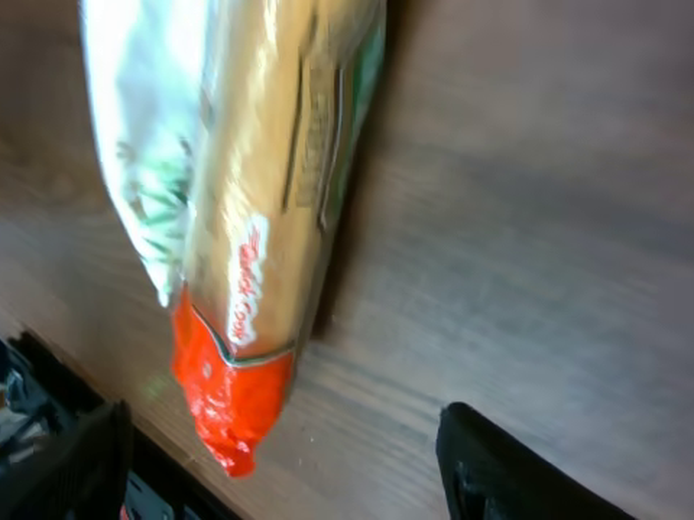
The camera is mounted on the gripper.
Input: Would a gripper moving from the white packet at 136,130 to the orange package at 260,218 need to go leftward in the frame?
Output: no
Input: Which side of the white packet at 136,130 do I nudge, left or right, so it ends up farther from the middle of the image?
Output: right
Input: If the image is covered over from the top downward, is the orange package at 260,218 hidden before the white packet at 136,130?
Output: no
